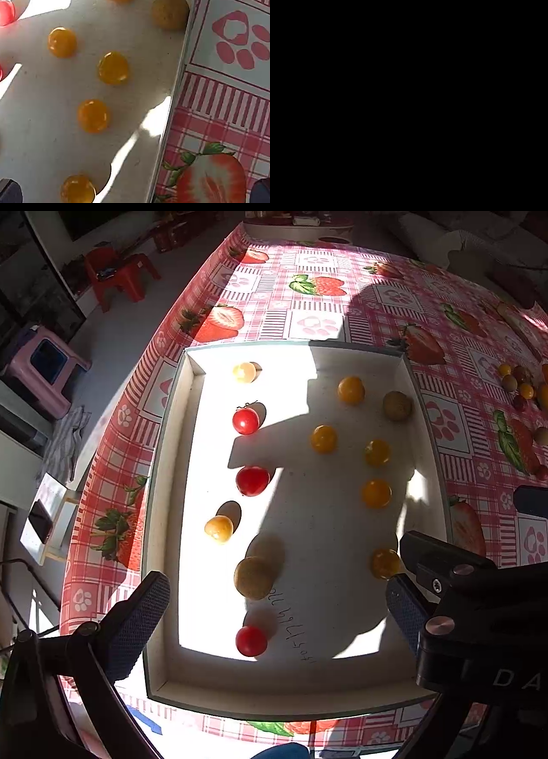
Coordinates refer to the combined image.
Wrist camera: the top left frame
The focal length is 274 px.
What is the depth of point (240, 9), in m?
0.189
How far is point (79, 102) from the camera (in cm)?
18.7
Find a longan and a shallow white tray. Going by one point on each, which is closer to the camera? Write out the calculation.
Longan: pixel (169, 11), depth ≈ 17.4 cm
Shallow white tray: pixel (177, 85), depth ≈ 15.3 cm
Depths: 15.3 < 17.4
Closer: shallow white tray
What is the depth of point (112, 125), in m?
0.183
